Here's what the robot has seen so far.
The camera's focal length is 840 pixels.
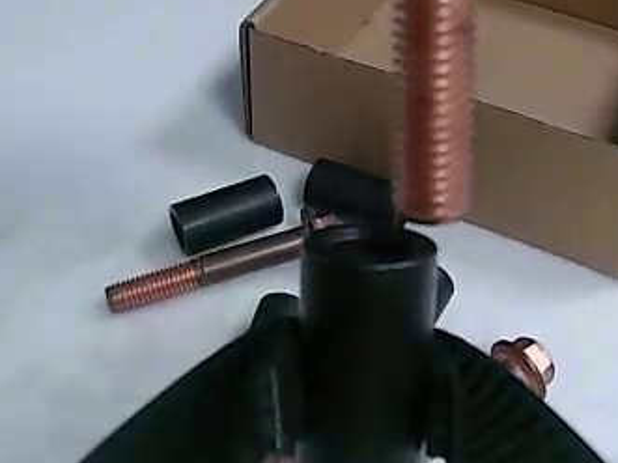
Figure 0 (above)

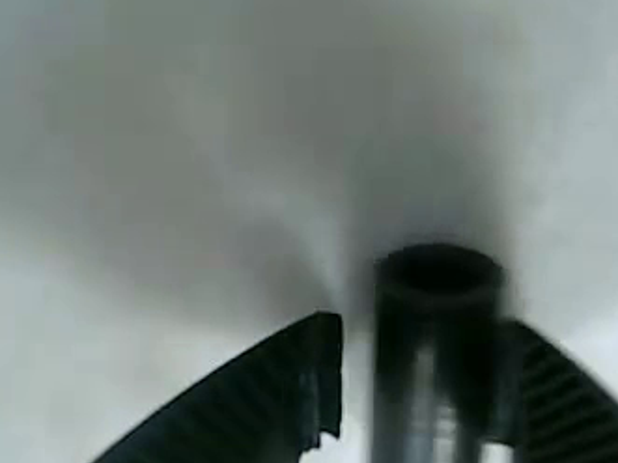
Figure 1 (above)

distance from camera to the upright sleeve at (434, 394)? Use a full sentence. Measured from the camera, the upright sleeve at (434, 394) is 11.3 centimeters away.
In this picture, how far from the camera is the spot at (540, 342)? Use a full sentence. Measured from the camera, the spot at (540, 342) is 11.5 centimeters away.
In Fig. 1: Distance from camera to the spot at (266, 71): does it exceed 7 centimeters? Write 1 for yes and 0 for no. 1
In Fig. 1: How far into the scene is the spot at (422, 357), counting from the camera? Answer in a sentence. The distance between the camera and the spot at (422, 357) comes out to 11.2 centimeters.
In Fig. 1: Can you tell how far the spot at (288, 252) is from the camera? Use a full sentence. The z-distance from the camera to the spot at (288, 252) is 11.7 centimeters.
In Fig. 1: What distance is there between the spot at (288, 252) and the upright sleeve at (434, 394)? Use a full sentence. The straight-line distance between the spot at (288, 252) and the upright sleeve at (434, 394) is 2.8 centimeters.
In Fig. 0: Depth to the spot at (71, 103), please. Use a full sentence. The picture puts the spot at (71, 103) at a depth of 33.4 centimeters.
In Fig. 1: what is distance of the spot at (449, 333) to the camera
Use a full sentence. The spot at (449, 333) has a depth from the camera of 11.0 centimeters.
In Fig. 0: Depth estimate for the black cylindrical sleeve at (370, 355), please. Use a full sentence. From the look of it, the black cylindrical sleeve at (370, 355) is 12.7 centimeters from the camera.
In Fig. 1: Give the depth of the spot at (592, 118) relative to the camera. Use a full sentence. The camera sees the spot at (592, 118) at a depth of 10.9 centimeters.
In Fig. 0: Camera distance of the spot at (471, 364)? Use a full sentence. Looking through the camera, the spot at (471, 364) is about 12.9 centimeters away.
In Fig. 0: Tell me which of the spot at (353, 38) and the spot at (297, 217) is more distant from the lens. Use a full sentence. Checking the spot at (353, 38) against the spot at (297, 217), the farther from the camera turns out to be the spot at (353, 38).
